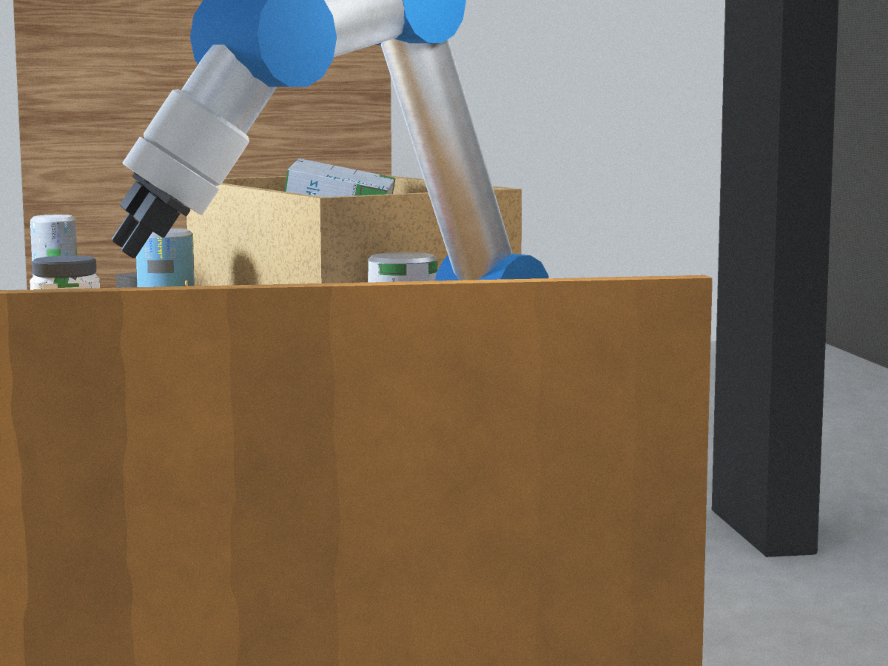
Straight-line distance, the surface at x=439, y=231 to the surface at x=193, y=82? I need it in m. Digits only.
Answer: 0.59
Of the surface at x=481, y=153 and the surface at x=193, y=82, which lies nearer to the camera?
Answer: surface at x=193, y=82
As seen in the photo, which lies farther from the camera: the surface at x=439, y=231 or the surface at x=242, y=107?
Answer: surface at x=439, y=231
Say the depth of the surface at x=181, y=218. I need it in m. Digits only.
Answer: 3.24
Estimate the distance from the camera to the surface at x=341, y=43. I need it in m. Digits only.
Answer: 1.22
Camera-to-surface at x=327, y=379 range? I need it in m. Digits only.
Answer: 1.23
how far is it the surface at x=181, y=218 to the surface at x=341, y=43
I need it in m. Digits only.
Answer: 2.07
